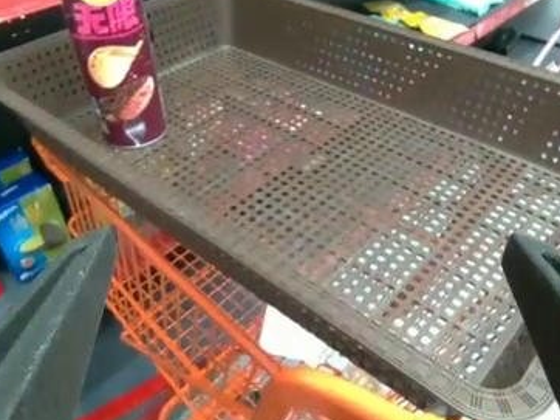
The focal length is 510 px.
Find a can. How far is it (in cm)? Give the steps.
Pixel: (102, 22)
Edge pixels: (82, 68), (153, 54)
Apparent span = sqrt((153 - 82)^2 + (68 - 54)^2) = 72 px
Physical span: about 6.5 cm
Distance = focal length * physical span / apparent span = 510 * 6.5 / 72 = 46.0 cm
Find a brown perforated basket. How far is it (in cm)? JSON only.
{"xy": [367, 148], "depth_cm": 51.4}
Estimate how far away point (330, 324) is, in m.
0.279
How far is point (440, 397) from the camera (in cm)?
24.6
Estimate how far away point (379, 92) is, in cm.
56.1
